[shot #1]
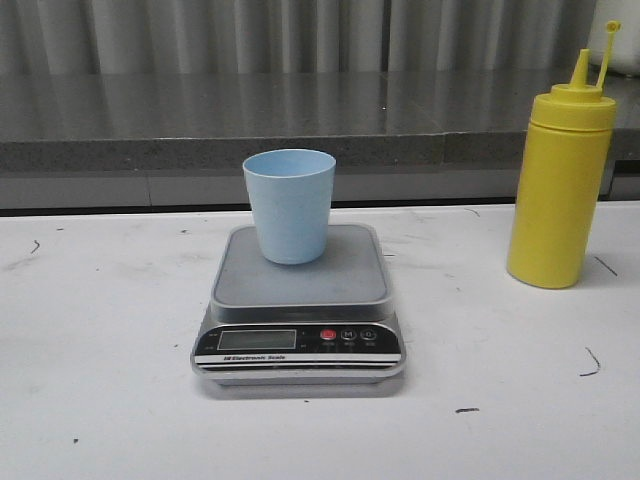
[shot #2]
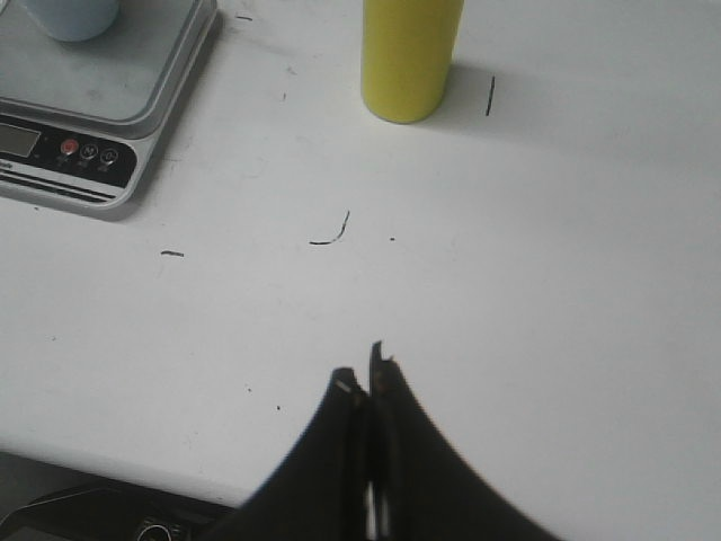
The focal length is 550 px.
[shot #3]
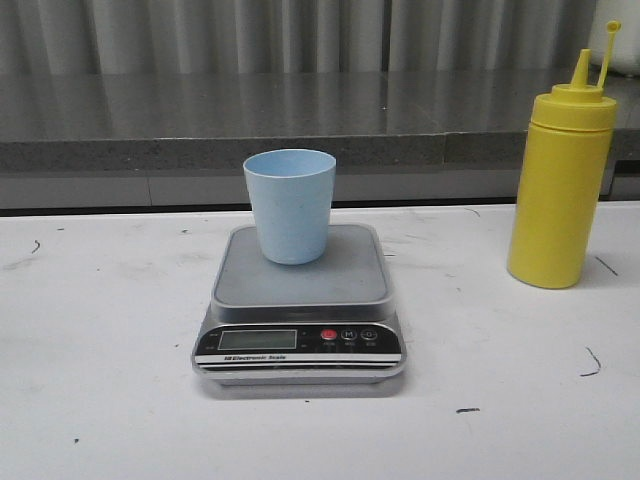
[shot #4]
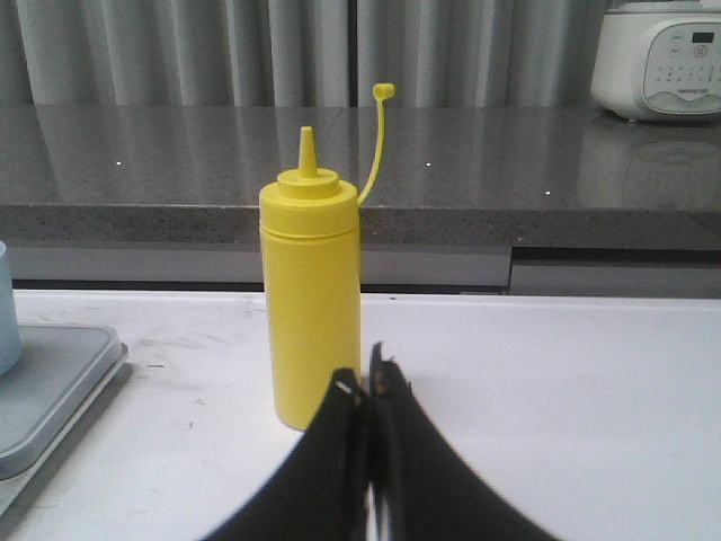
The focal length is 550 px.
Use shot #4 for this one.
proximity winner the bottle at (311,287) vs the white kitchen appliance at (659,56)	the bottle
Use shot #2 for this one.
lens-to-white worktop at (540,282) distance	36.5 cm
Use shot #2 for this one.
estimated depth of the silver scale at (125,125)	37.1 cm
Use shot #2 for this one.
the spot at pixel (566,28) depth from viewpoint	45.5 cm
